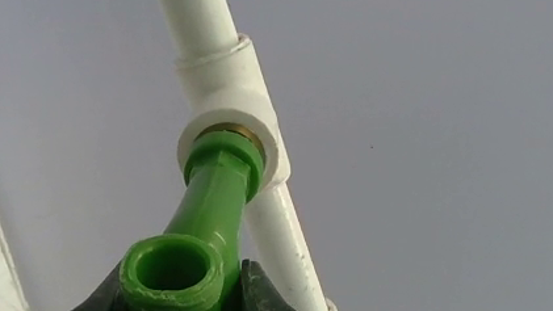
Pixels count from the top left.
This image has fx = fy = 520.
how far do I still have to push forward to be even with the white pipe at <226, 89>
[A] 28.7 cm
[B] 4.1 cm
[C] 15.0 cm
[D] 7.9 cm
D
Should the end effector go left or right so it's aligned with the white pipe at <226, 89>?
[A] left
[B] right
B
